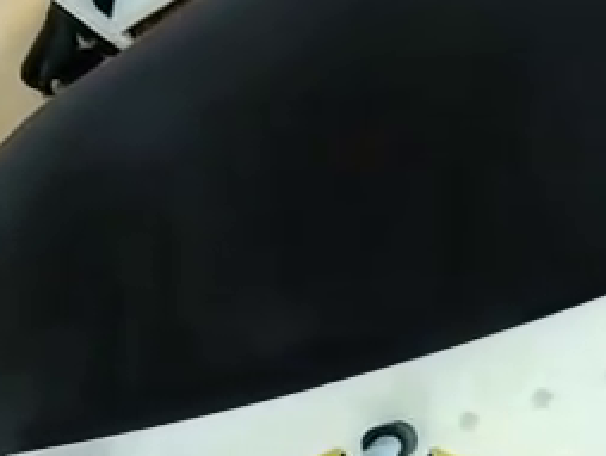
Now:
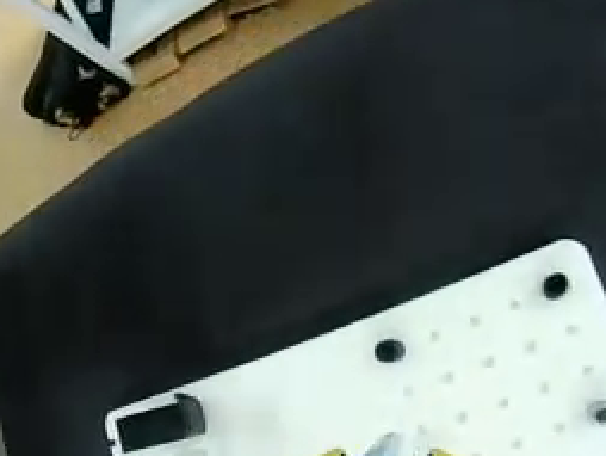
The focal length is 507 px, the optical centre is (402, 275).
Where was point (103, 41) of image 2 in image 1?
[105, 10]
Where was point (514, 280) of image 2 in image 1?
out of view
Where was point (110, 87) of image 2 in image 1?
[109, 58]
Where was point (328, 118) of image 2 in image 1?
[317, 50]
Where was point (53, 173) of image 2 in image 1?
hidden
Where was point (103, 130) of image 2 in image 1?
hidden
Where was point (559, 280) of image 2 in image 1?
out of view
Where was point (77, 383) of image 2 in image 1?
out of view
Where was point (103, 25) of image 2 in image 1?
out of view
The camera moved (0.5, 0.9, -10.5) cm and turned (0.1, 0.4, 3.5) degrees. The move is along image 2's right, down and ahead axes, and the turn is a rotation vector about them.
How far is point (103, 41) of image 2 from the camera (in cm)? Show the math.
Match in image 1: (105, 10)
Lens distortion: too large to triangulate
Estimated depth ≈ 124.2 cm
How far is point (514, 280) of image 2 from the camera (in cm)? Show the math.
Match in image 1: out of view, so can't triangulate
Estimated depth ≈ 22.9 cm
